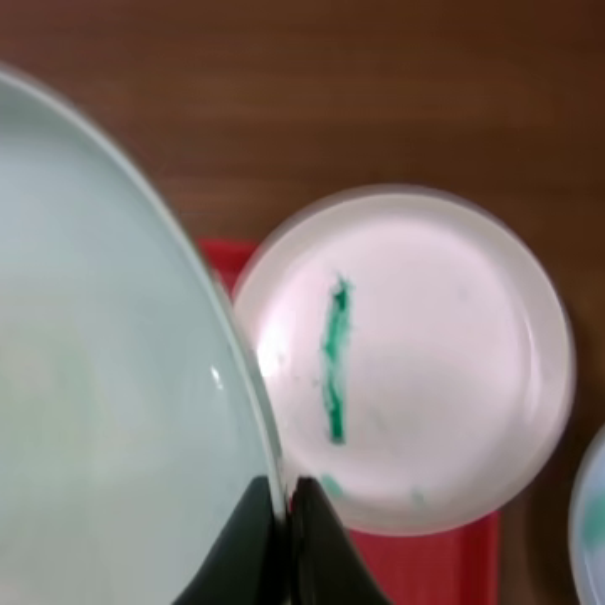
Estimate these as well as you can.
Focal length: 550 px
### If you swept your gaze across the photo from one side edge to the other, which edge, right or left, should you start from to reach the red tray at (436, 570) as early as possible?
Right

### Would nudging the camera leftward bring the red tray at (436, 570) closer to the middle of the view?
No

